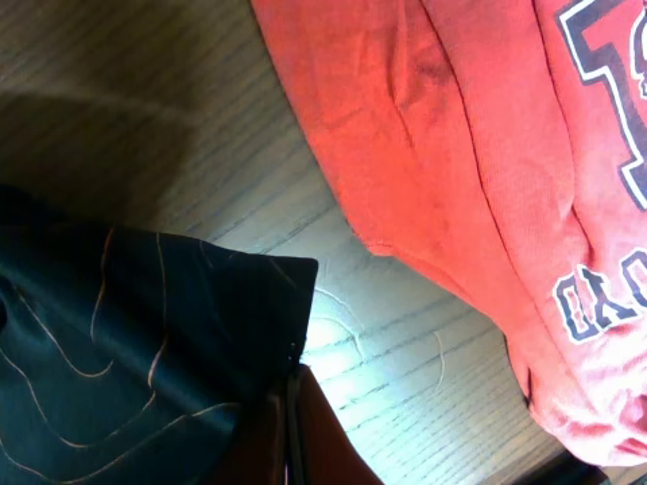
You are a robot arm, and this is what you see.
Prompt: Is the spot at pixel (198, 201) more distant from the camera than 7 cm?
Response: yes

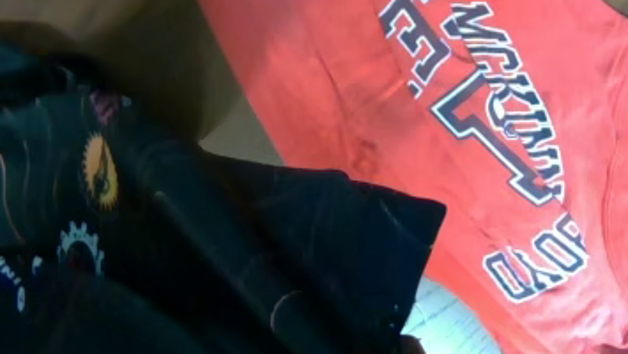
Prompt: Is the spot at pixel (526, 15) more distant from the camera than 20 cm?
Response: yes

